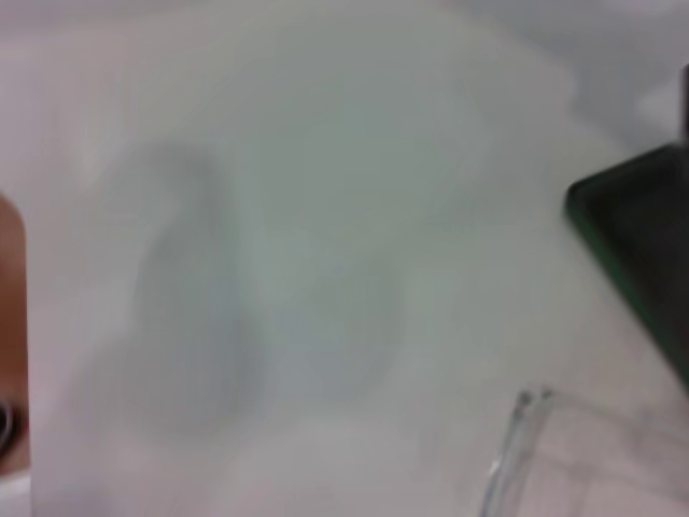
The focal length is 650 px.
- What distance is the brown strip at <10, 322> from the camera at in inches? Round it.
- 14 inches
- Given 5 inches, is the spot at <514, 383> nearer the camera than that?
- No
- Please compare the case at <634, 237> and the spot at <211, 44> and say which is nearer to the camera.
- The case at <634, 237>
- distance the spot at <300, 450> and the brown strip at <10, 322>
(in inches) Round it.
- 7 inches
